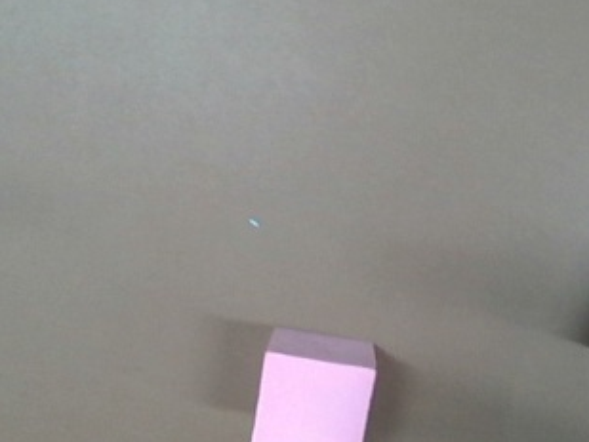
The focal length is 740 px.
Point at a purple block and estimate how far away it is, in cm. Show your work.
Pixel: (315, 387)
Edges: (259, 387), (368, 406)
Apparent size = sqrt((368 - 259)**2 + (406 - 387)**2) = 111 px
Physical size ~ 6.3 cm
Depth = focal length * physical size / apparent size = 740 * 6.3 / 111 = 42.0 cm
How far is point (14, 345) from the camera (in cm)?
49.0
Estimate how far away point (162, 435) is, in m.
0.493
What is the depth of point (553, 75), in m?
0.443
